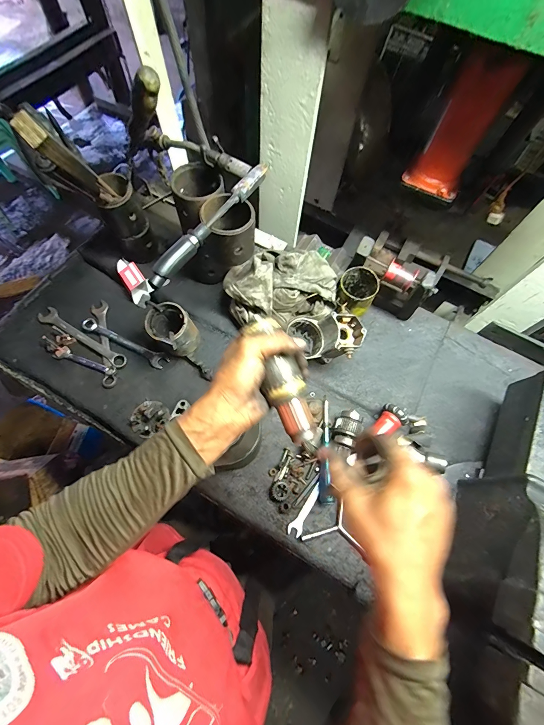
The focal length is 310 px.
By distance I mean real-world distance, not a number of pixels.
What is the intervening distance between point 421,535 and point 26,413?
1.68 meters

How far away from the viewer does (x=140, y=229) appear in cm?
66.5

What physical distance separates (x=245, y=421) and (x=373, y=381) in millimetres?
409

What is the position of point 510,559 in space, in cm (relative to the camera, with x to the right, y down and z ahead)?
(26.5, 22.0, 34.6)

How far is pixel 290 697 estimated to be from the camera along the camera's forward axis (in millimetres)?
1093

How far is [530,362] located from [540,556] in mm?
520

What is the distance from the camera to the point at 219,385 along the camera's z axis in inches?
12.27

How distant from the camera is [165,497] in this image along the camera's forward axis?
31.2cm

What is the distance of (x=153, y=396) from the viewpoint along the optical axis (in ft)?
2.06

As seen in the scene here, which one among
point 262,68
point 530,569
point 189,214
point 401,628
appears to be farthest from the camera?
point 262,68

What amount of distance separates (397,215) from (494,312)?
629mm

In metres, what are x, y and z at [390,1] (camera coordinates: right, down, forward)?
(0.163, -0.495, 0.426)

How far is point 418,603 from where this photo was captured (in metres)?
0.23

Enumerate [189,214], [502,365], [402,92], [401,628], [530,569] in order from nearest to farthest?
[401,628], [530,569], [189,214], [502,365], [402,92]

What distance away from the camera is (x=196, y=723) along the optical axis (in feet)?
0.79

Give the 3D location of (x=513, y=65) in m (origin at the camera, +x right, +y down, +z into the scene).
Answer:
(0.395, -0.486, 0.509)

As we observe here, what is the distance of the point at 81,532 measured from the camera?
29.6cm

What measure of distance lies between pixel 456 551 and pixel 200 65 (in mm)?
2334

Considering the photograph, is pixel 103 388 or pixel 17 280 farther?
pixel 17 280

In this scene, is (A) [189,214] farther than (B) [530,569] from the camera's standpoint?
Yes

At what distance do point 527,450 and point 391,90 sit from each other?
2.45 m

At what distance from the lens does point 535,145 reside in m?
2.00

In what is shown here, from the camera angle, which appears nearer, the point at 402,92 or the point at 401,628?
the point at 401,628
